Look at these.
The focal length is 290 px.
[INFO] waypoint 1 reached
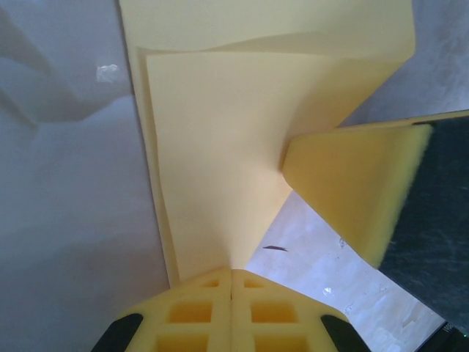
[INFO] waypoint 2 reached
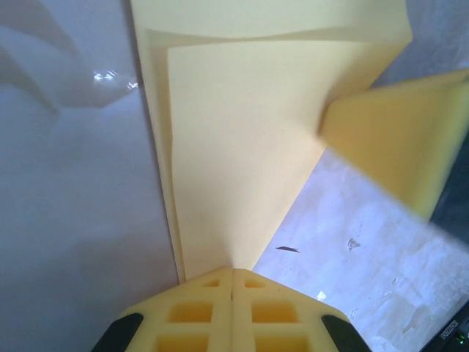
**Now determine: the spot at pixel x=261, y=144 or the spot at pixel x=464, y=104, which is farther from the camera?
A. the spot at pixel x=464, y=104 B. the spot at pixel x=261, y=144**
B.

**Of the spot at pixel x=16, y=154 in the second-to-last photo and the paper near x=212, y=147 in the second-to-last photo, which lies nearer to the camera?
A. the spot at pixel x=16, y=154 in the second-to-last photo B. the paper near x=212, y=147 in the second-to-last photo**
A.

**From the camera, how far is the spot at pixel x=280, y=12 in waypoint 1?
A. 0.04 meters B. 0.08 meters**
B.

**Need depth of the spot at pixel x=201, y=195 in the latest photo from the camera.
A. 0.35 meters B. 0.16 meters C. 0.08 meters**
C.

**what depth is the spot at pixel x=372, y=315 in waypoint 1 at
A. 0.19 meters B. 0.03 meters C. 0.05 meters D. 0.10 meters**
A.

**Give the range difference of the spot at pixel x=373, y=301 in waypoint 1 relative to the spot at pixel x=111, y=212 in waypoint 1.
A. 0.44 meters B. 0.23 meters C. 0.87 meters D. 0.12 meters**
D.

